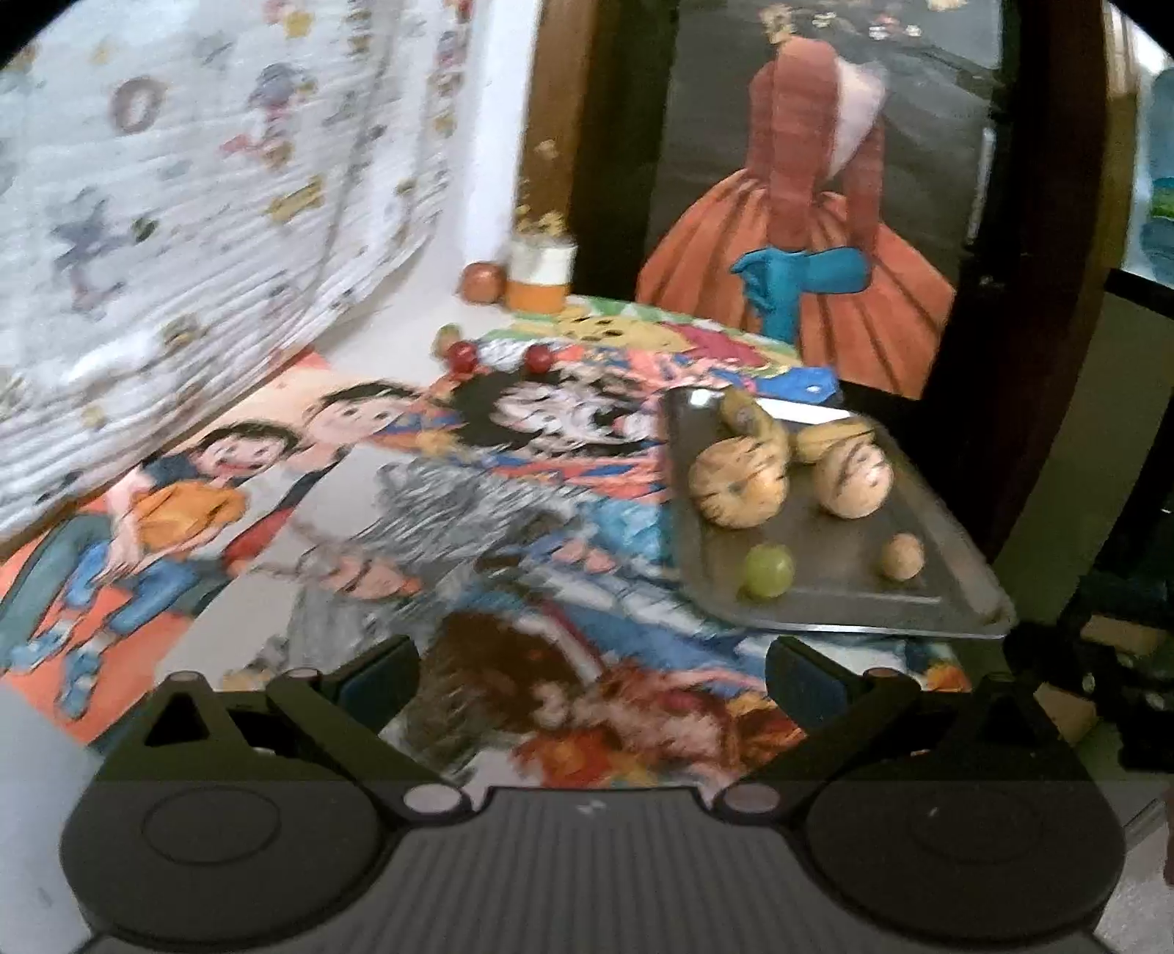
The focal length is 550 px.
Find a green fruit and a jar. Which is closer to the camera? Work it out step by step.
Green fruit: at (767, 570), depth: about 25.0 cm
Jar: at (541, 273), depth: about 62.8 cm
Compare the depths: 25.0 < 62.8
Answer: green fruit
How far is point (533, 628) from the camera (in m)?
0.21
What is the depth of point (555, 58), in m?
0.55
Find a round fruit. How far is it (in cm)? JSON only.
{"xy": [483, 281], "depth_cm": 66.9}
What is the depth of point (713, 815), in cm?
5.7
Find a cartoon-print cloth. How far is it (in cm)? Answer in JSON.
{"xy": [366, 514], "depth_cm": 26.8}
